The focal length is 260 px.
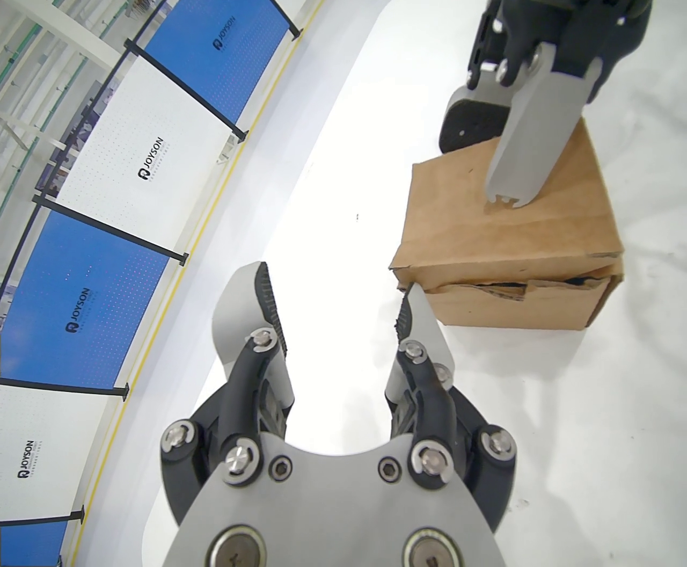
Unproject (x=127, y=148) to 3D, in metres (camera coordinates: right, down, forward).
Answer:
(-1.757, -1.200, 2.063)

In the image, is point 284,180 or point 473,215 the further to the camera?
point 284,180

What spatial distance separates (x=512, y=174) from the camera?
9.9 cm

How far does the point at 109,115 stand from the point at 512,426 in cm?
303.2

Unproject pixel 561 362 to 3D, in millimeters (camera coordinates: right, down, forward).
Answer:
(131, 42, 141)

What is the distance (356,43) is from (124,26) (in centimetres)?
256.1

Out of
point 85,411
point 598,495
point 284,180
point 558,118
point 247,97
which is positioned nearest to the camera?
point 558,118

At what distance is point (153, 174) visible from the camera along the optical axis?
223.7 centimetres

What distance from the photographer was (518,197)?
10.3 centimetres

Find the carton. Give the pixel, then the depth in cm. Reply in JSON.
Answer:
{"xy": [535, 252], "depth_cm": 9.4}

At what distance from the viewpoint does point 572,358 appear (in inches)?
5.45

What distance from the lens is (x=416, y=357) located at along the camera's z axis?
87 millimetres

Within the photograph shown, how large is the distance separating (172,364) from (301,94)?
2.467 m

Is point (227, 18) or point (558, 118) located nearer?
point (558, 118)

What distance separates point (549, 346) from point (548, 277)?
0.241 feet

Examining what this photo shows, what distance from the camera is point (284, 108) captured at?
7.424 ft

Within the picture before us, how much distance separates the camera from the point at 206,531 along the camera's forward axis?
4.8 centimetres

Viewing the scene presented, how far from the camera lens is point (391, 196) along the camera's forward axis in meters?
0.263
